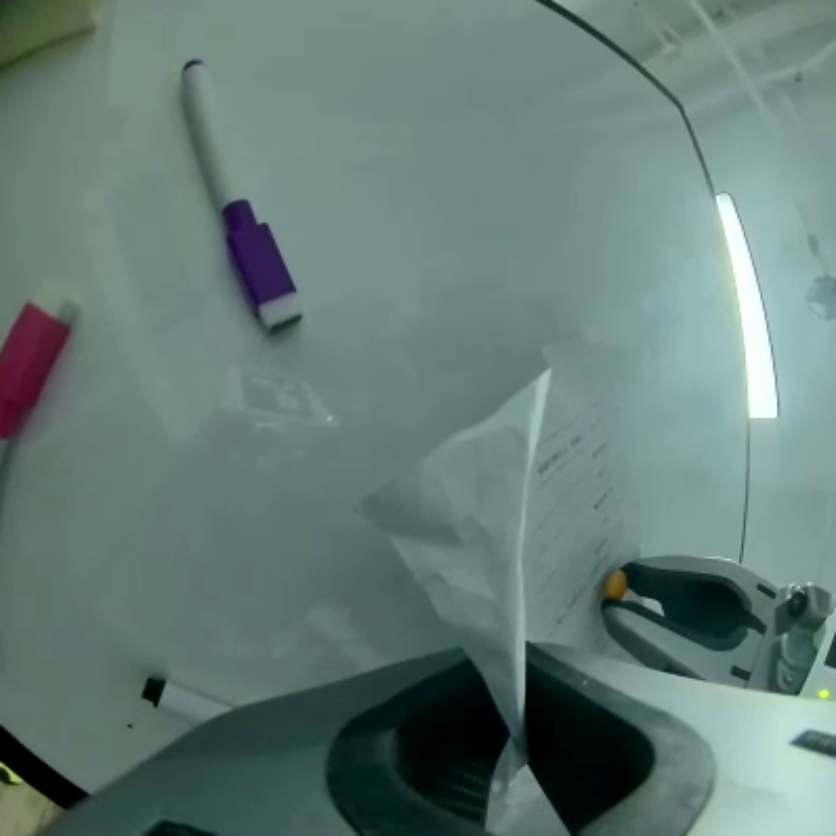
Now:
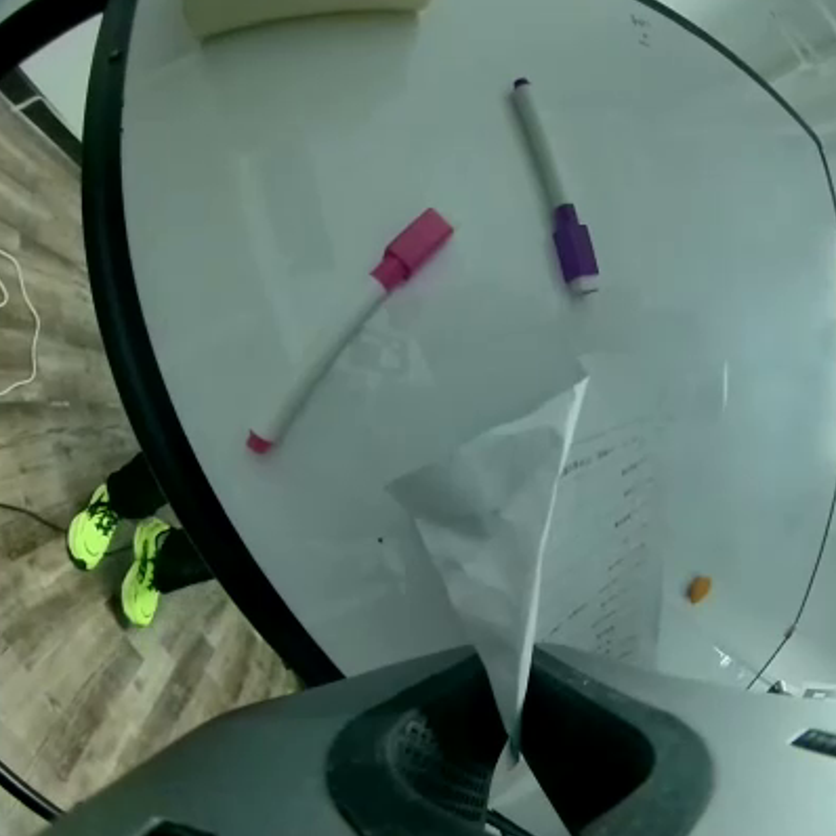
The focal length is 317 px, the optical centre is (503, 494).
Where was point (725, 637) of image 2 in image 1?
hidden
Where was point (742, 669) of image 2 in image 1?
hidden
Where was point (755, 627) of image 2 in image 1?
hidden
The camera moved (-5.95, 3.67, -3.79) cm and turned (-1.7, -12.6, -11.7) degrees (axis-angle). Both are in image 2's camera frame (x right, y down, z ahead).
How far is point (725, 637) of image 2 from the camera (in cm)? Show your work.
In image 1: hidden, so can't triangulate
Depth ≈ 36.8 cm
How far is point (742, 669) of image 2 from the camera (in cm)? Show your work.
In image 1: hidden, so can't triangulate
Depth ≈ 50.9 cm
